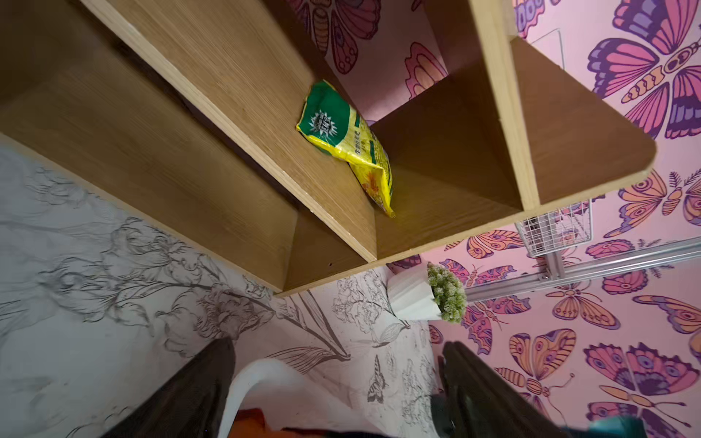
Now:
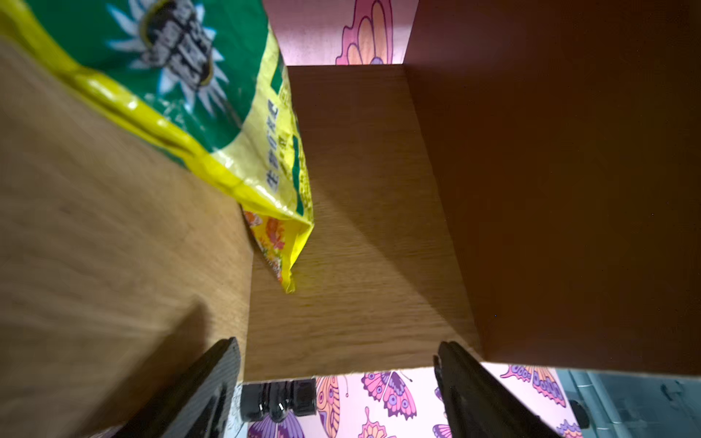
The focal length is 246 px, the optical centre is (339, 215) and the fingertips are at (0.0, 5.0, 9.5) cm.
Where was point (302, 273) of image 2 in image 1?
[398, 208]
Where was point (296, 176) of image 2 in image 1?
[372, 152]
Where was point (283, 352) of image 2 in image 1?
[394, 244]
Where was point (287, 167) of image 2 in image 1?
[366, 150]
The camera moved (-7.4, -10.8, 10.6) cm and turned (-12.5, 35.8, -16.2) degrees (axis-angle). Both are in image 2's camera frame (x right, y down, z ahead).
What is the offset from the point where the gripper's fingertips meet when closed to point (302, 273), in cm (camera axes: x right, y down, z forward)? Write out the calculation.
In image 1: (398, 208)
Lens distortion: small
With the camera's turn undone = (398, 208) rotated by (12.5, -35.8, 16.2) degrees = (247, 145)
Parallax in y = 145 − 273 = -128 px
Pixels from centre = 145 − 215 = -70 px
Depth = (focal length × move down − pixels from centre × move ahead) ÷ parallax = (246 × (-10.8) − (-70) × 10.6) ÷ (-128) = (-2656.8 − (-742)) ÷ (-128) = -1914.8 ÷ (-128) = 15.0 cm
Right of the camera ≈ -2.3 cm
Down from the camera ≈ 3.3 cm
From the fingertips = (right, down, depth) − fingertips = (-2.3, 3.3, 15.0) − (0.0, 5.0, 9.5) = (-2.3, -1.7, 5.5) cm
Between the fingers? no
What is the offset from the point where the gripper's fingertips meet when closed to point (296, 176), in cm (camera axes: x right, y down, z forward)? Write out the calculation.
In image 1: (372, 152)
Lens distortion: small
With the camera's turn undone = (372, 152) rotated by (12.5, -35.8, 16.2) degrees = (235, 69)
Parallax in y = 69 − 176 = -107 px
Pixels from centre = 69 − 215 = -146 px
Depth = (focal length × move down − pixels from centre × move ahead) ÷ parallax = (246 × (-10.8) − (-146) × 10.6) ÷ (-107) = (-2656.8 − (-1547.6)) ÷ (-107) = -1109.2 ÷ (-107) = 10.4 cm
Right of the camera = (x − centre x) × depth ÷ focal length = (296 − 339) × 10.4 ÷ 246 = -1.8 cm
Down from the camera = (y − centre y) × depth ÷ focal length = (176 − 215) × 10.4 ÷ 246 = -1.6 cm
From the fingertips = (right, down, depth) − fingertips = (-1.8, -1.6, 10.4) − (0.0, 5.0, 9.5) = (-1.8, -6.6, 0.9) cm
Between the fingers? no
